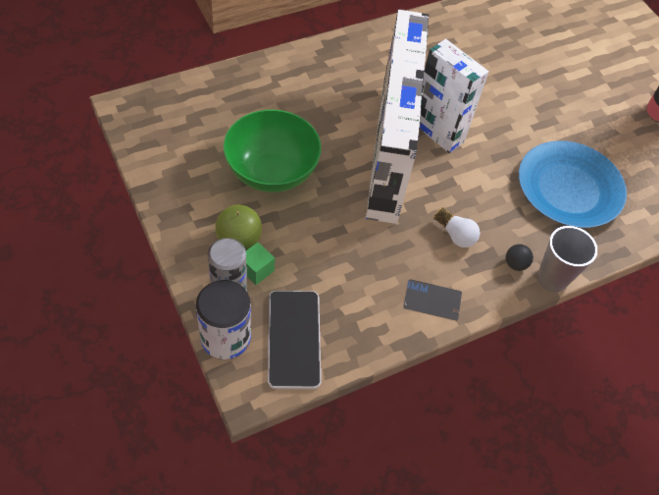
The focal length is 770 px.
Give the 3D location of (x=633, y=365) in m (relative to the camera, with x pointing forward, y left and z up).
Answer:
(2.217, -0.872, -0.339)

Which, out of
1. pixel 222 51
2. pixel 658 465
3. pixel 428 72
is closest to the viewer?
pixel 428 72

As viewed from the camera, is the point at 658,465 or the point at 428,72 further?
the point at 658,465

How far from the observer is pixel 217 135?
134.6cm

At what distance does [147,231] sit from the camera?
1.23 meters

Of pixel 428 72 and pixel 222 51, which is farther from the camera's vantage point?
pixel 222 51

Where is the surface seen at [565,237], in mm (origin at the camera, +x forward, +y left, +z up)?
(1193, -365, 16)

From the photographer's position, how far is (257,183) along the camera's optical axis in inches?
47.99

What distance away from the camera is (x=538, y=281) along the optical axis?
123.3cm

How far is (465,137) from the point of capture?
4.475 feet

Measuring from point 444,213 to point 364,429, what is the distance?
3.179 feet

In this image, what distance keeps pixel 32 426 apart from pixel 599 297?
165.4cm

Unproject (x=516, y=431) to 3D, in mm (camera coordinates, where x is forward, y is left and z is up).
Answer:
(2081, -504, -497)

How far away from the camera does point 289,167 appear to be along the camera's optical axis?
51.75 inches

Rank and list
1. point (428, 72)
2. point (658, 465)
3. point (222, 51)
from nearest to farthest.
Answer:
point (428, 72)
point (658, 465)
point (222, 51)

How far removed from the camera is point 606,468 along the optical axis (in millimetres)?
2045

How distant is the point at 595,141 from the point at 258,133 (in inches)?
24.19

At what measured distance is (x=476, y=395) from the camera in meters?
2.13

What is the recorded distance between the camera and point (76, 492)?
1.90 metres

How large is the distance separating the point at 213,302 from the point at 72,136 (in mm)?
1675

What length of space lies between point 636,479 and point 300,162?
1.35 meters

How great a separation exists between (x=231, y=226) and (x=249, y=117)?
22.7 cm
